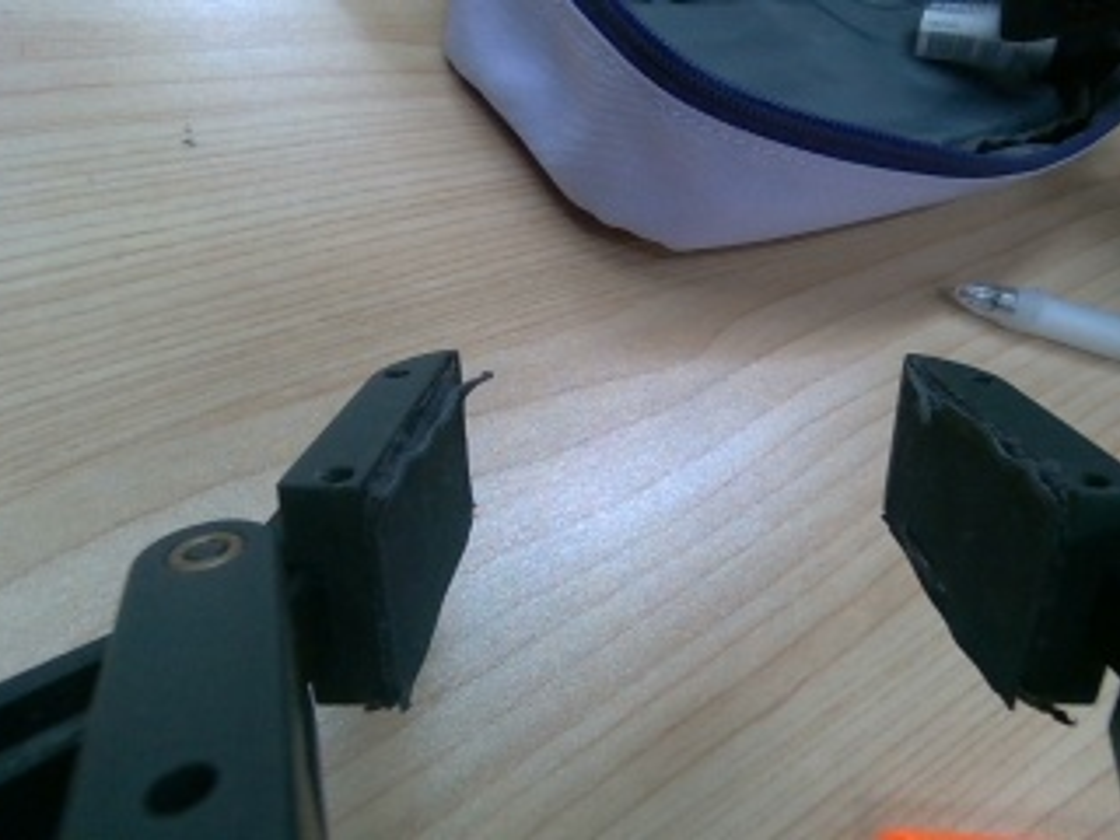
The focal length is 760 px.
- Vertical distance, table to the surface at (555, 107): 0.8 inches
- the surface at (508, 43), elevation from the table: 0.8 inches
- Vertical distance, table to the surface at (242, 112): 0.0 inches
